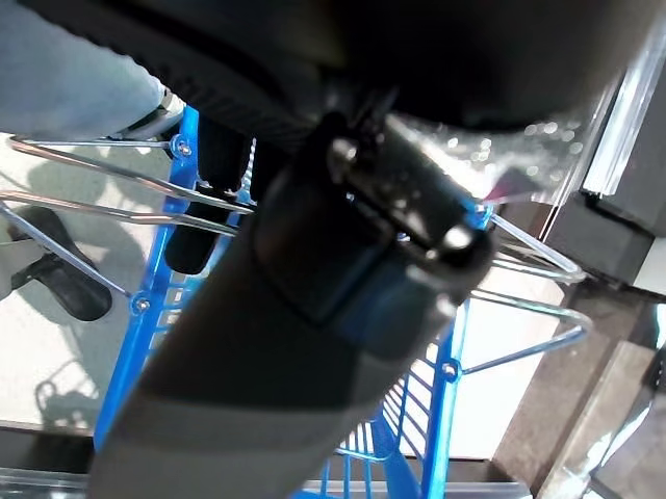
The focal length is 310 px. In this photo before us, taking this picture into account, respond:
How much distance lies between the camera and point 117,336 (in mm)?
524

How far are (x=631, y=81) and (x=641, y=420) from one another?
863 mm

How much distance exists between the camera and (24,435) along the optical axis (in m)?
0.51

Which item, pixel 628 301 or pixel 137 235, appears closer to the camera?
pixel 137 235

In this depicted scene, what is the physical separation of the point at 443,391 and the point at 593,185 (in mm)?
544

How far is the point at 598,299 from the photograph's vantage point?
2.690 ft

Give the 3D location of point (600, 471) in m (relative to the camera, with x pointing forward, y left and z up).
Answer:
(0.863, -0.736, -0.562)

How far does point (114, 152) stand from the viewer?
47.0 cm

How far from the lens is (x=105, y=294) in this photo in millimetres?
501

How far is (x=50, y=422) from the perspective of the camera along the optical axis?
518 mm

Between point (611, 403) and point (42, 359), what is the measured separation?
48.93 inches

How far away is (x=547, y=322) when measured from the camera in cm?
89.2

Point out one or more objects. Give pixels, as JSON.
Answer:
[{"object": "handle wires", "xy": [94, 204]}]

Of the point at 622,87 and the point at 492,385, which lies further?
the point at 492,385

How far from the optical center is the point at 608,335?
783 millimetres

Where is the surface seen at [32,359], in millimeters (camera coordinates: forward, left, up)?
(490, 478, -141)

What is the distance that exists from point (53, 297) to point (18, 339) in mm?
84
